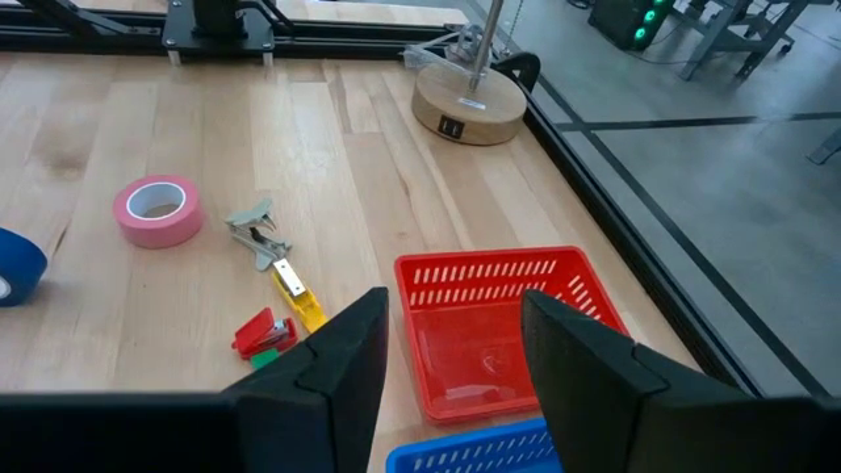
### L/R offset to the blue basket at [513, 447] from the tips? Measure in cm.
About 4.6 centimetres right.

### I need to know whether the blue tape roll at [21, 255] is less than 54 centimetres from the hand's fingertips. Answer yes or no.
Yes

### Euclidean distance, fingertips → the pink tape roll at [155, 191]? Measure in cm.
Something like 33.4 centimetres.

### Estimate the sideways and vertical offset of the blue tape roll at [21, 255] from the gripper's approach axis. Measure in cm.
Shift 26.0 centimetres left and 5.0 centimetres down.

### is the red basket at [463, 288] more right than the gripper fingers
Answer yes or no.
Yes

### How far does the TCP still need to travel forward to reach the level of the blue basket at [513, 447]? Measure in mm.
94 millimetres more.

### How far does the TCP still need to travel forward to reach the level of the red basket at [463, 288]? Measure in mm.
205 millimetres in the pointing direction.

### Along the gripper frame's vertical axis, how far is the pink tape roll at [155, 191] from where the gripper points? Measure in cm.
Go 3.3 centimetres down.

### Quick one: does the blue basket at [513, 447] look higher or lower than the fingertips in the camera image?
In the camera image, the blue basket at [513, 447] appears lower than the fingertips.

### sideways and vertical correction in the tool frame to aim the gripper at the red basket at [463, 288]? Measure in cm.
Go 2.5 centimetres right and 10.2 centimetres down.

